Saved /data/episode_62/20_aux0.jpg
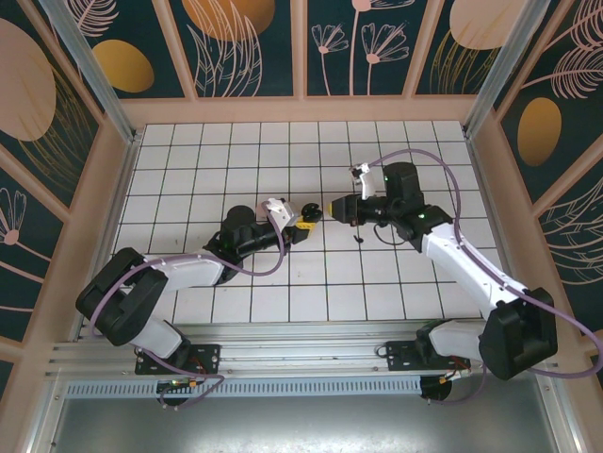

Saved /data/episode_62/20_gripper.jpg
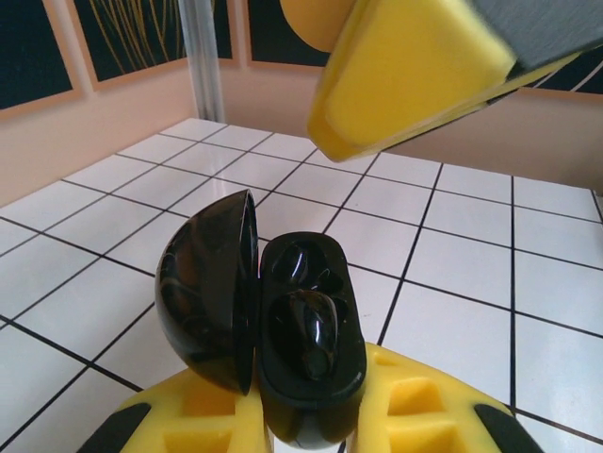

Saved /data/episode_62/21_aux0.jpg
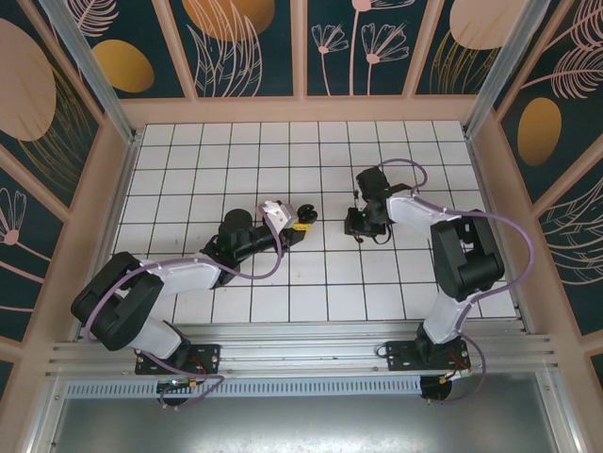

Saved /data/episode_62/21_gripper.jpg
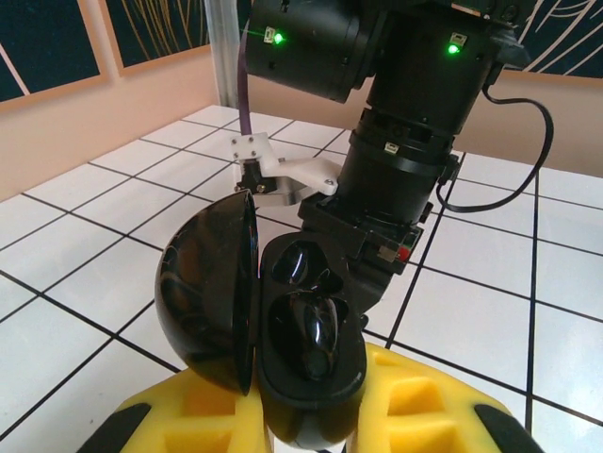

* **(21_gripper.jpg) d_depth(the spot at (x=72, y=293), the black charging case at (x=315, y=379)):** 277 mm
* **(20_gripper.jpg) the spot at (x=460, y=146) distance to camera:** 620 mm
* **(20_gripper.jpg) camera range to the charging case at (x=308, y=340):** 62 mm
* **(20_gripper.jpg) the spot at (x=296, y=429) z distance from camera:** 67 mm
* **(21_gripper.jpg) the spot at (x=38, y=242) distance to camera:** 403 mm
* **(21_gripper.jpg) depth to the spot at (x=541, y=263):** 368 mm
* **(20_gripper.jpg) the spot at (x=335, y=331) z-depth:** 66 mm
